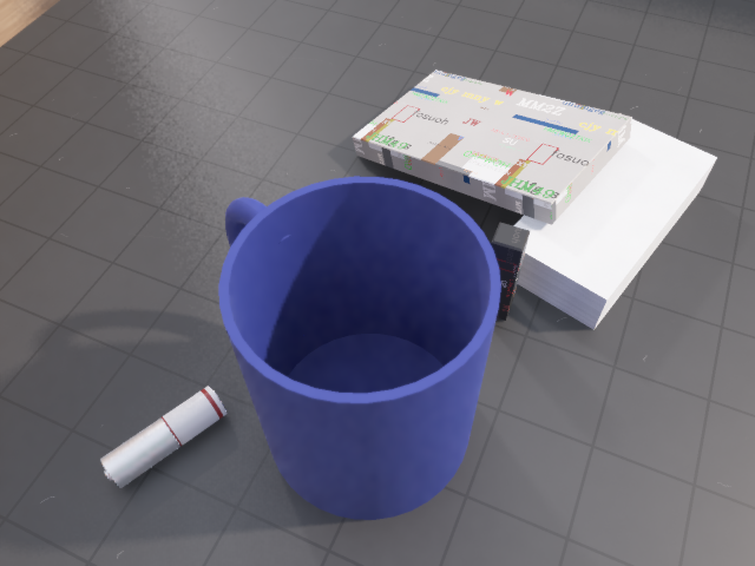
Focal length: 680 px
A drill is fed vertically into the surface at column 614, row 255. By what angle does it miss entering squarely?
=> ~0°
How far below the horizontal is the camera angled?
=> ~54°
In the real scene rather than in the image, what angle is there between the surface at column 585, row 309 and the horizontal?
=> ~90°
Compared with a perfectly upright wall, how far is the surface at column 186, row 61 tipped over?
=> ~90°
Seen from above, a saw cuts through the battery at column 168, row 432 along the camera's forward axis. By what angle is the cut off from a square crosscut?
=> ~40°
